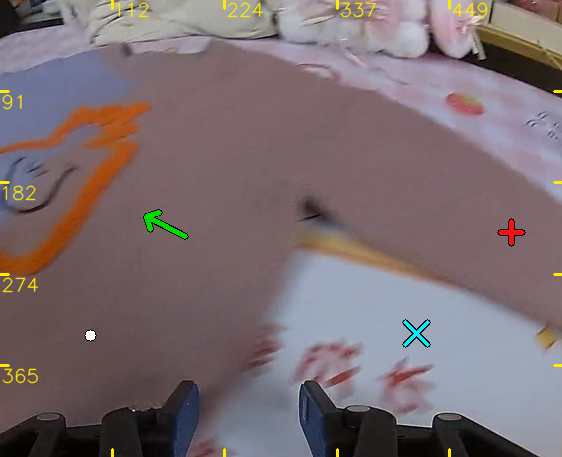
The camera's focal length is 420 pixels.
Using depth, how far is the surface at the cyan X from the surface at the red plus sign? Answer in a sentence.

The actual distance between the surface at the cyan X and the surface at the red plus sign is close to 99 mm.

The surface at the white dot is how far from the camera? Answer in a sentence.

The surface at the white dot is at a depth of 182 mm.

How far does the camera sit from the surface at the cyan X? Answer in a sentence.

In this image, the depth of the surface at the cyan X is roughly 192 mm.

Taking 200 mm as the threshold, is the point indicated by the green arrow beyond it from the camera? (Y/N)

Y.

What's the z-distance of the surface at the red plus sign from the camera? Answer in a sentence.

The estimated depth of the surface at the red plus sign from the camera is 231 mm.

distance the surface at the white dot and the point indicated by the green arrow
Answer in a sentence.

The estimated distance from the point indicated by the green arrow to the surface at the white dot is 80 mm.

